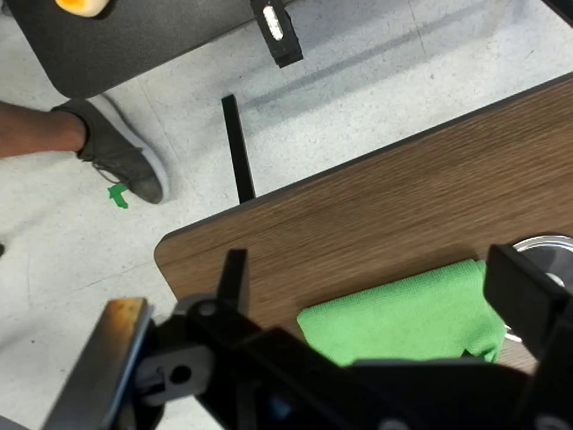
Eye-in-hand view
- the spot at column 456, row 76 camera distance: 96 cm
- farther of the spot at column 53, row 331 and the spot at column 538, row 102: The spot at column 53, row 331
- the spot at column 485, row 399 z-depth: 8 cm
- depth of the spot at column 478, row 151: 32 cm
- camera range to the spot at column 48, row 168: 107 cm
